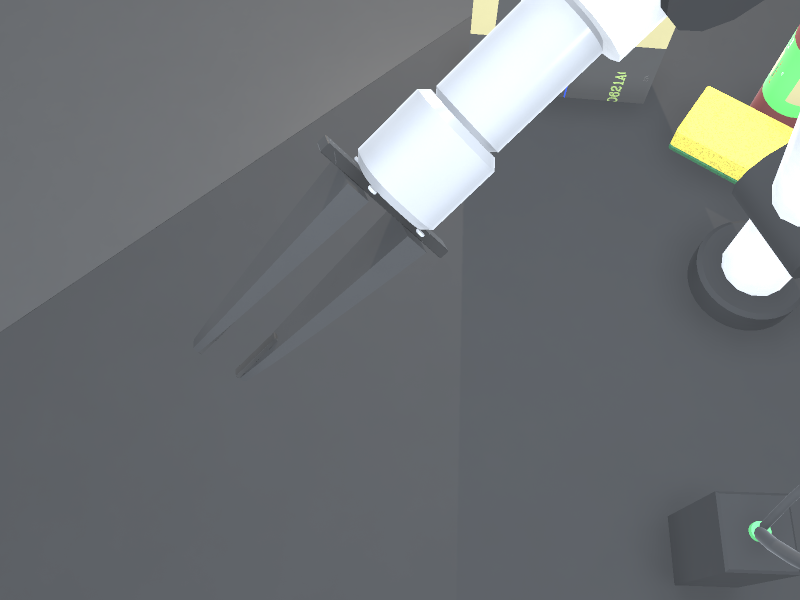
Input: Please determine how far apart the spot at pixel (700, 301) and the sponge located at (727, 135) are. Reply in plain English.
Output: ~18.0 cm
Input: How far is the spot at pixel (786, 122) from me, looking through this camera? Reply in plain English.
Output: 79.6 cm.
Input: I'd like the distance from the camera to the sponge located at (727, 135). Reply in plain English.
Output: The camera is 79.0 cm from the sponge located at (727, 135).
Input: How far back from the lens is the spot at pixel (757, 329)? Reply in plain English.
Output: Looks like 73.2 cm.
